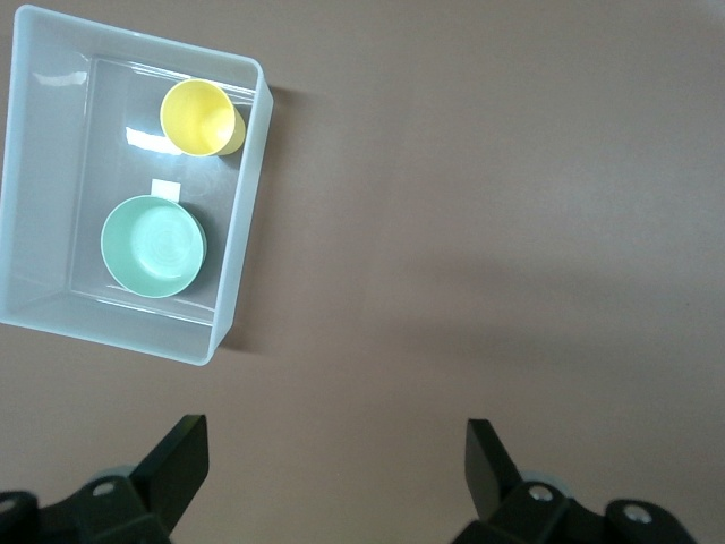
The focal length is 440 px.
**What's the camera-distance offset of the spot at <83, 146> beyond the spot at <22, 83>?**
93 mm

**Does the spot at <440, 252> lie beyond 200 mm of the camera? Answer yes or no.**
yes

**Find the distance between the spot at <625, 117> and the camera.**
527 mm

**How far away does the spot at <705, 391> sit from the point where this was shot?**
583 mm

**What distance is the spot at <52, 405> from the camera at?**
587 mm

